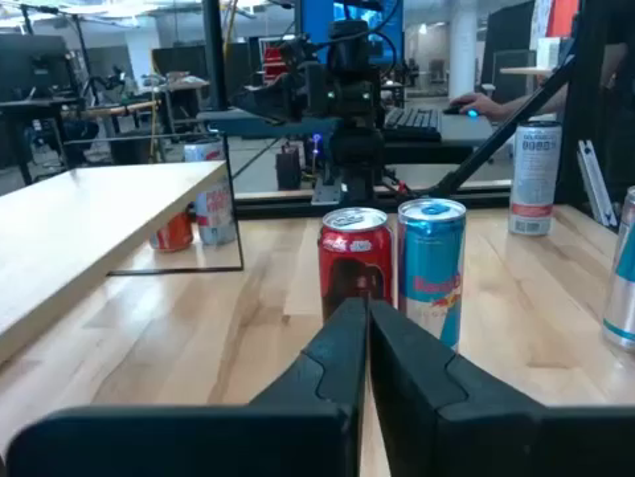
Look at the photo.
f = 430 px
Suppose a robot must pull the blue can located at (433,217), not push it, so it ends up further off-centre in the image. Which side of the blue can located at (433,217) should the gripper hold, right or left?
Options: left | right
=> right
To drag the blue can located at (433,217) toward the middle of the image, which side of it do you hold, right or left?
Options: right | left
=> left
